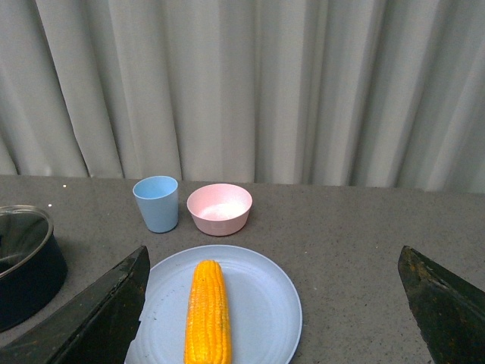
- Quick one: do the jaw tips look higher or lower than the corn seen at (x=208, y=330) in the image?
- higher
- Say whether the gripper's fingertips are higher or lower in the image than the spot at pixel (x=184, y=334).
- higher
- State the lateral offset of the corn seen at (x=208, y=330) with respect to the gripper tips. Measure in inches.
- 1.8 in left
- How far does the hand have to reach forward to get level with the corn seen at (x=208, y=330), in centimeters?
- 12.8 cm
